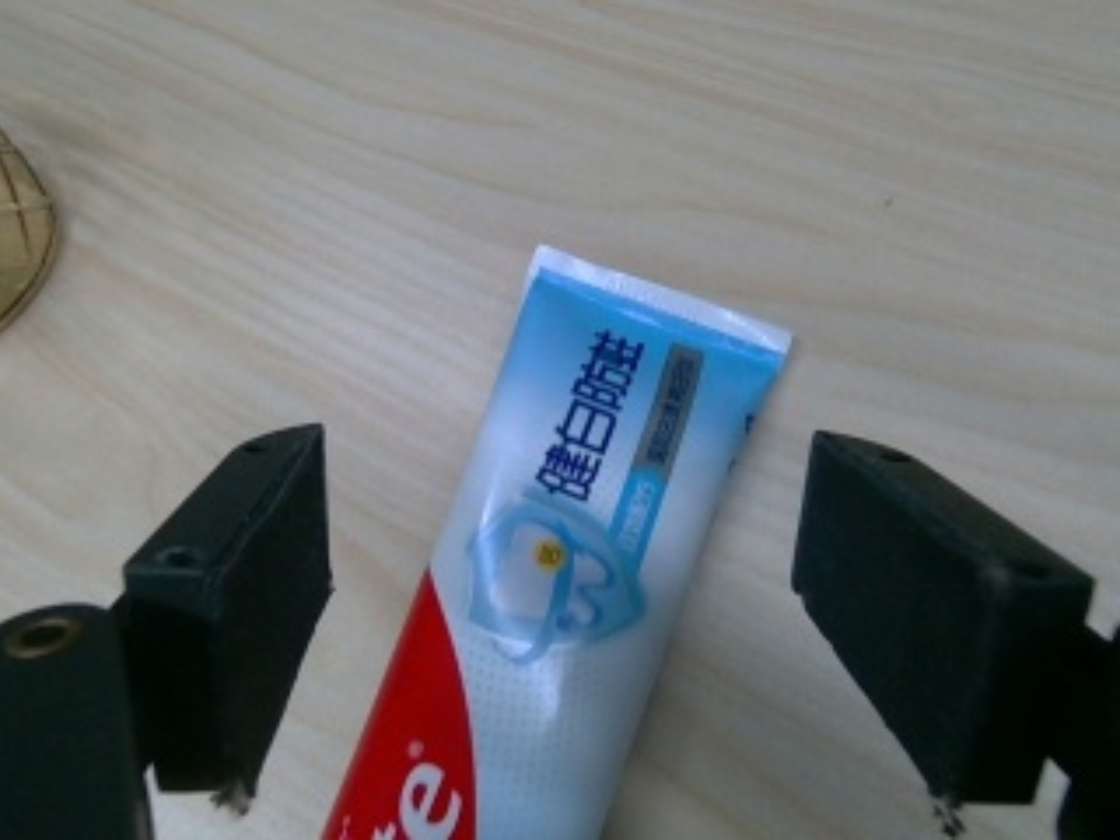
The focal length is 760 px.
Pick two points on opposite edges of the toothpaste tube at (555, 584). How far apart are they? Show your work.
Actual size ≈ 4.5 cm
Edges: (438, 541), (671, 627)
Size in pixels = √((671 − 438)² + (627 − 541)²) = 248 px
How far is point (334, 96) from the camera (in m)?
0.218
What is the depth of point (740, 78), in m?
0.200
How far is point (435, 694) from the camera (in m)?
0.125
